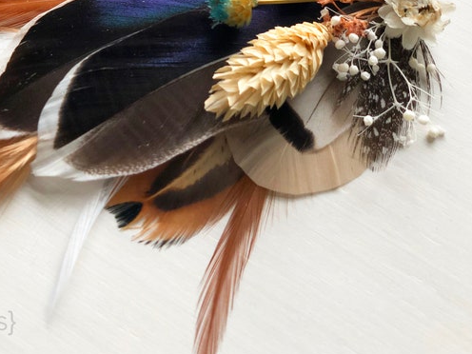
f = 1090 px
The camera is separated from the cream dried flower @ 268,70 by 0.211 meters.
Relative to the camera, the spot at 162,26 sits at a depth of 0.221 meters.
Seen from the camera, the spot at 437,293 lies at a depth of 0.217 meters.
